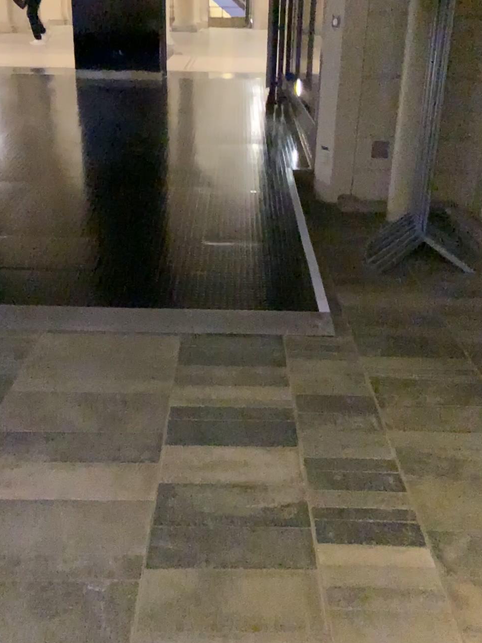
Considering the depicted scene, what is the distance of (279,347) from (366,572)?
1482 mm

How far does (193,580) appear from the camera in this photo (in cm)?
199

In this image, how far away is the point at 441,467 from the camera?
8.25ft

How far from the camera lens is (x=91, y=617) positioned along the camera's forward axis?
185 cm

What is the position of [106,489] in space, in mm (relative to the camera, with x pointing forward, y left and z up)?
(2361, 402, -504)

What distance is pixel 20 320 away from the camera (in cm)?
359

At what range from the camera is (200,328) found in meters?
3.57

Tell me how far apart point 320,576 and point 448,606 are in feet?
1.05

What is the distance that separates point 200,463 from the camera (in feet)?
8.23

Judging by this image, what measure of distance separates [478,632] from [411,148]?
3460 millimetres

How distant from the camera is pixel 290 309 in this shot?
3.82 metres

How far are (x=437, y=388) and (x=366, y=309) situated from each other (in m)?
0.91

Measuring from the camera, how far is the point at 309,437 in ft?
8.78

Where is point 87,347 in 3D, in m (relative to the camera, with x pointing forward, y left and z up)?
(3.35, 0.64, -0.11)

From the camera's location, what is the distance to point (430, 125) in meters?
4.80

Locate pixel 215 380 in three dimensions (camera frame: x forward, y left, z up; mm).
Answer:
(3070, 98, -229)
